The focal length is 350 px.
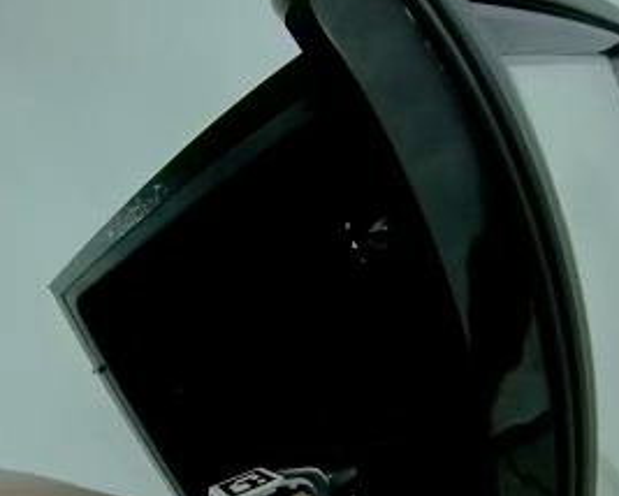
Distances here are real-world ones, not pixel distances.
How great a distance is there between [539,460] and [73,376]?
996mm

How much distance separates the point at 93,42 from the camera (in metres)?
0.68

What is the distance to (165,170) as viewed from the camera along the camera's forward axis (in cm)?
21.5

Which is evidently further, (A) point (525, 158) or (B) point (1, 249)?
(B) point (1, 249)

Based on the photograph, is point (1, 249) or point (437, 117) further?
point (1, 249)

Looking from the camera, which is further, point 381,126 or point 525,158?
point 381,126

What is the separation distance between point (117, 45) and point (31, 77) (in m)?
0.35

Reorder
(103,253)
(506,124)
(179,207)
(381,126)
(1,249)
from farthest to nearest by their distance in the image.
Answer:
(1,249) > (103,253) > (179,207) > (381,126) > (506,124)

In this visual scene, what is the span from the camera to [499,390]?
0.13 metres

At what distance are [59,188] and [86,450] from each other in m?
0.73

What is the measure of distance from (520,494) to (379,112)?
6.86 inches

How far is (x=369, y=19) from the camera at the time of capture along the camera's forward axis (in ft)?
0.37

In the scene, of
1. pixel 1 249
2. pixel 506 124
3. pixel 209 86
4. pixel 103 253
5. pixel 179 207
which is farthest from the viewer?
pixel 1 249

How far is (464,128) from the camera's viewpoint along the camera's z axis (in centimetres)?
10.7

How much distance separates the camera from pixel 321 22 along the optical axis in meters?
0.12

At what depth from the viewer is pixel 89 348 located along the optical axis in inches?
12.33

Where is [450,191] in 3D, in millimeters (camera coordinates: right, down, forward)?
(46, -19, 119)

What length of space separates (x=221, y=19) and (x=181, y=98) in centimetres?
16.1

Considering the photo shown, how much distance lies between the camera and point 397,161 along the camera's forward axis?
13.1cm

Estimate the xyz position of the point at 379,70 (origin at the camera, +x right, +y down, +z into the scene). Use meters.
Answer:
(0.024, -0.059, 0.118)

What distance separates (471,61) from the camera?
10.0cm

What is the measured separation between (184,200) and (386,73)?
14.7cm

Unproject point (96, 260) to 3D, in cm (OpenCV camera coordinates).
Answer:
(-18.1, 0.4, 26.8)
